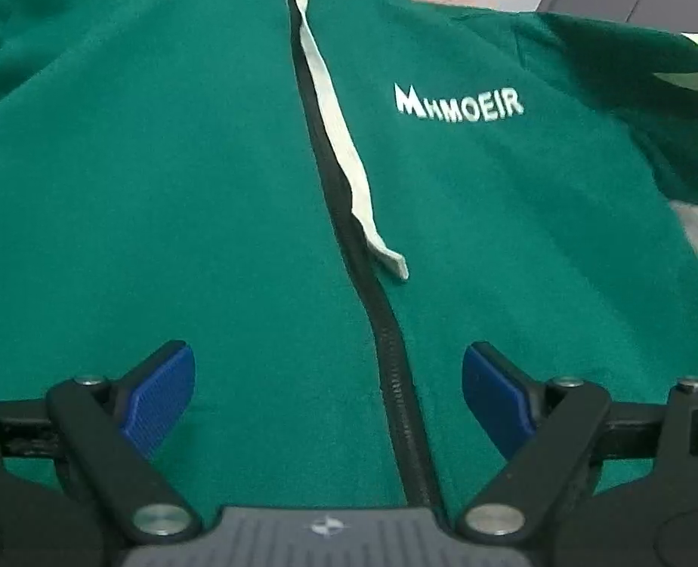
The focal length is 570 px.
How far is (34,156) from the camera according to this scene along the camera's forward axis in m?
0.26

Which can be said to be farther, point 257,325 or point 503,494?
point 257,325

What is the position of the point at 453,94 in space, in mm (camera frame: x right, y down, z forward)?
(89, -158, 455)

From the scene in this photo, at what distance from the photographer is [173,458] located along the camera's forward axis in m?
0.21

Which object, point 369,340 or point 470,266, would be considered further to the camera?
point 470,266

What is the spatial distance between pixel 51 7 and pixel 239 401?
316mm

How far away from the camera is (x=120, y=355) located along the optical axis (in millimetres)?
224

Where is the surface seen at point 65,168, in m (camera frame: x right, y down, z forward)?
(-0.149, -0.058, 0.267)

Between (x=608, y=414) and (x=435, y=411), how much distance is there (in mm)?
165

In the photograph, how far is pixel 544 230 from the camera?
0.38 m

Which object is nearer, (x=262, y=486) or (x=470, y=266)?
(x=262, y=486)

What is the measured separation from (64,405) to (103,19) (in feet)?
1.21

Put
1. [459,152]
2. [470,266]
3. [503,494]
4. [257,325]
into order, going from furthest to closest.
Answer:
[459,152]
[470,266]
[257,325]
[503,494]

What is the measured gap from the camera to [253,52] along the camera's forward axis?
40.7 cm

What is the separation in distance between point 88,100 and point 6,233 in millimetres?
111

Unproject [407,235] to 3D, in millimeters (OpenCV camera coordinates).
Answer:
(34, -28, 332)

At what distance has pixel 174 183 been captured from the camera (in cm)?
29.4

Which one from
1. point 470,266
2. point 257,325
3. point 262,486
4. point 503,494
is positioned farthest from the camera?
point 470,266

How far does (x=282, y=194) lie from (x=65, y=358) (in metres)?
0.16

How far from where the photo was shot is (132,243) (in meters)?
0.26

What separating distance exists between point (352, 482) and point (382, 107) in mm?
291

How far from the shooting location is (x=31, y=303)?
0.22 meters

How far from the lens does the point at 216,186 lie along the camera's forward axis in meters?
0.30
